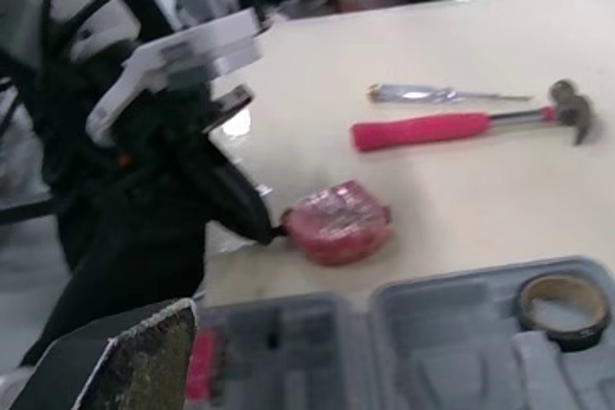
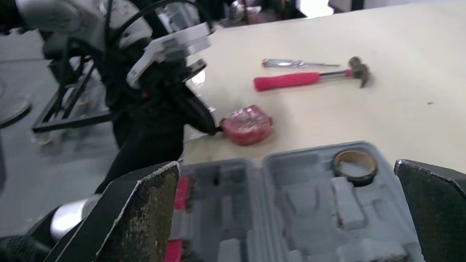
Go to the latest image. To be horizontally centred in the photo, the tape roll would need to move left.
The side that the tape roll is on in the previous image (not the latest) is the right.
